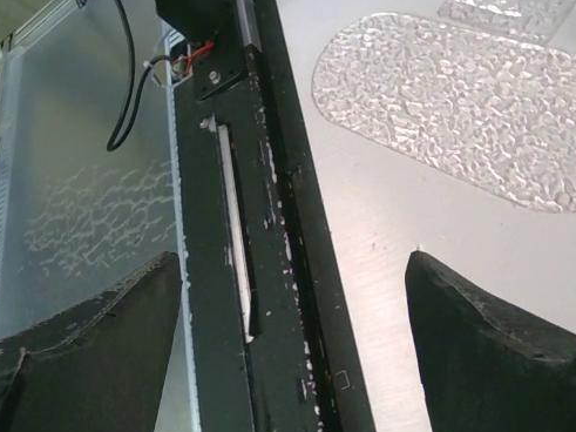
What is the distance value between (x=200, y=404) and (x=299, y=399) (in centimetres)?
10.3

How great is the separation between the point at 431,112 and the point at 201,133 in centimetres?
25.8

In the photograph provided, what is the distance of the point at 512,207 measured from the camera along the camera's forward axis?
354 millimetres

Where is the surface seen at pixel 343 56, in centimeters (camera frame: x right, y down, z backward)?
(5.3, -15.3, -48.3)

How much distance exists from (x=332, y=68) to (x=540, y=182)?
226 millimetres

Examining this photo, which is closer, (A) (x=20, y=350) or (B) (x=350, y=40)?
(A) (x=20, y=350)

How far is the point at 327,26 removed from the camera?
50.6 cm

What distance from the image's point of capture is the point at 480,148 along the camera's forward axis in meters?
0.38

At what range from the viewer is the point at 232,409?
1.408 feet

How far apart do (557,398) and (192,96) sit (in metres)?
0.56

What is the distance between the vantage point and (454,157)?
15.29 inches

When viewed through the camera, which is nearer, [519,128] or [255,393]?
[519,128]

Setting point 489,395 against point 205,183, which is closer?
point 489,395

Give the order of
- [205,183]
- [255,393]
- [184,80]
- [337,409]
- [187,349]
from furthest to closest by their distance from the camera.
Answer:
[184,80] > [205,183] > [187,349] > [255,393] > [337,409]

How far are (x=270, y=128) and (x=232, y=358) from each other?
224mm

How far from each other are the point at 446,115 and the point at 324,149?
0.370ft

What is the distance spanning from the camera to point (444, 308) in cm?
11.1

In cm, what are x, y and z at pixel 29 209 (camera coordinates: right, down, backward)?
(-36.5, -0.9, -72.1)

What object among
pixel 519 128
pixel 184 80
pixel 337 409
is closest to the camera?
pixel 519 128

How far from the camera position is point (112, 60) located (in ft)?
2.36

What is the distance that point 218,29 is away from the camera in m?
0.58

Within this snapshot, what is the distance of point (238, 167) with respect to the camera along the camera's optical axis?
516 mm

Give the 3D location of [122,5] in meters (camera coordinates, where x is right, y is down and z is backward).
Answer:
(-0.247, -0.315, -0.751)
